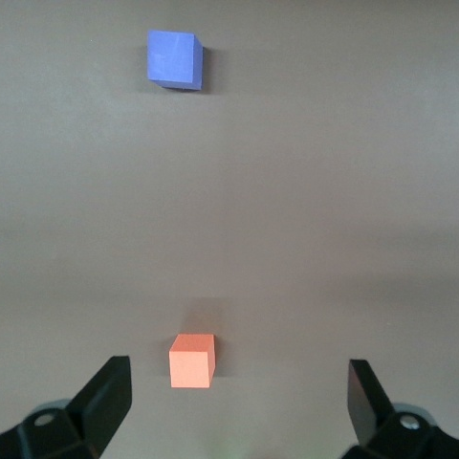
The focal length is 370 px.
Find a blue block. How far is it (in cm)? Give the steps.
Location: (174, 52)
Endpoints: (147, 60), (202, 60)
Size in the image = 202 - 147 = 55 px
True size ≈ 7.1 cm
Distance = focal length × true size / size in the image = 370 × 7.1 / 55 = 47.8 cm
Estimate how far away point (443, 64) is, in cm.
52.8
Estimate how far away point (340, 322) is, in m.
0.617
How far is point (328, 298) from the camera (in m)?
0.608
